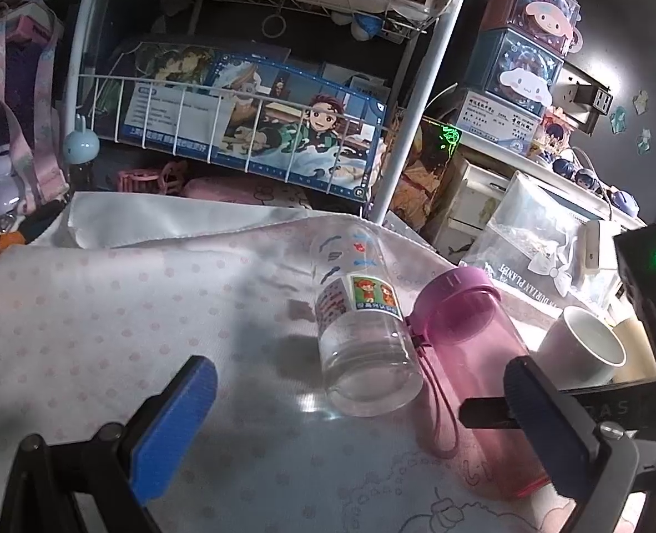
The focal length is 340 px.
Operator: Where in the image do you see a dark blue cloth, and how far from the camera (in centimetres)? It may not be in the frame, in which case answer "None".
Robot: None
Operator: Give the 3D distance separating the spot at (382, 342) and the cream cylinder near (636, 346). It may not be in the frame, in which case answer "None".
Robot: 30 cm
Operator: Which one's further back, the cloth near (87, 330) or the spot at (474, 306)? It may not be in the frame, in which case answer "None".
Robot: The spot at (474, 306)
